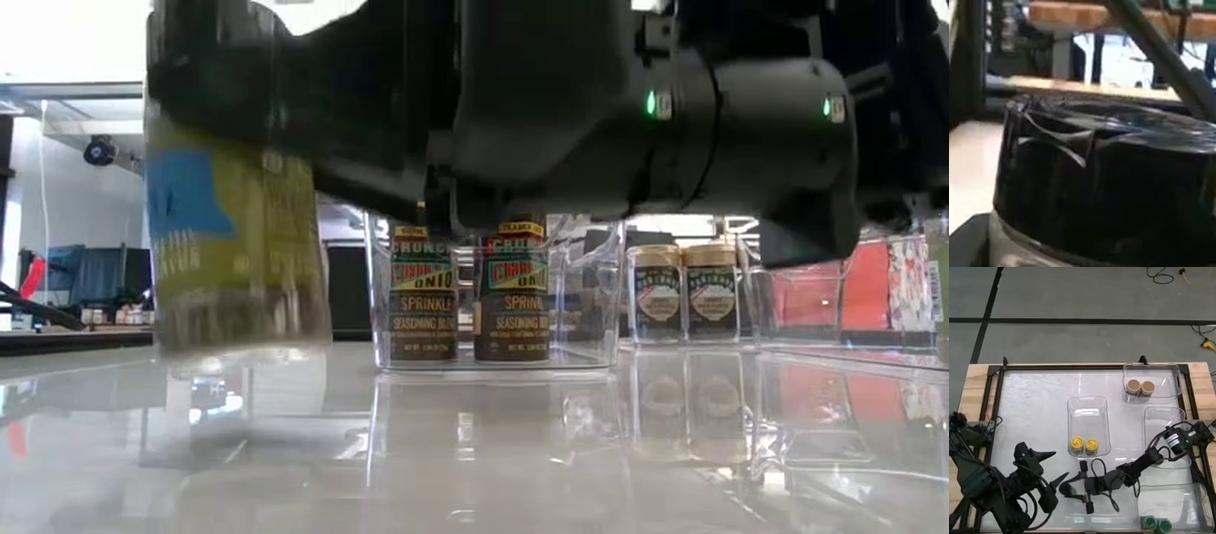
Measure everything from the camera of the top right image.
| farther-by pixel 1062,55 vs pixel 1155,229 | 1348 mm. |
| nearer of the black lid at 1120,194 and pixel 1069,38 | The black lid at 1120,194. |
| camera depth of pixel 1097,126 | 80 mm. |
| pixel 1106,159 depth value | 77 mm. |
